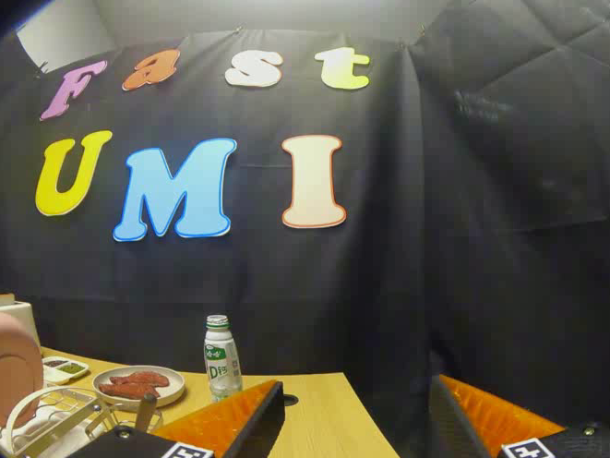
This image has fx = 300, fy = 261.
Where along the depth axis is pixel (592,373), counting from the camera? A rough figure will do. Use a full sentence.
Pixel (592,373) has a depth from the camera of 25 centimeters.
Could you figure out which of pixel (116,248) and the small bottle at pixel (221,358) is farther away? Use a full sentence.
Out of pixel (116,248) and the small bottle at pixel (221,358), the one further from the camera is pixel (116,248).
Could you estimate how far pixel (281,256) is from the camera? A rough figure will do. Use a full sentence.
The camera is separated from pixel (281,256) by 74 centimeters.
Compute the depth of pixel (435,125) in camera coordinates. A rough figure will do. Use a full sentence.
The camera's distance to pixel (435,125) comes out to 76 centimeters.
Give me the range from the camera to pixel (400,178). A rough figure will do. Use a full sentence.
The camera sees pixel (400,178) at a depth of 80 centimeters.
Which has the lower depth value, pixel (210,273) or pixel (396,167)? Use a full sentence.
Of pixel (210,273) and pixel (396,167), the lower depth value goes to pixel (210,273).
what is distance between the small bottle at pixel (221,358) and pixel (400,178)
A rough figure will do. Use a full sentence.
The segment joining the small bottle at pixel (221,358) and pixel (400,178) has a length of 68 centimeters.
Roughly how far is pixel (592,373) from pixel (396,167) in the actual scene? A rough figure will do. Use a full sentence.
The direct distance between pixel (592,373) and pixel (396,167) works out to 75 centimeters.
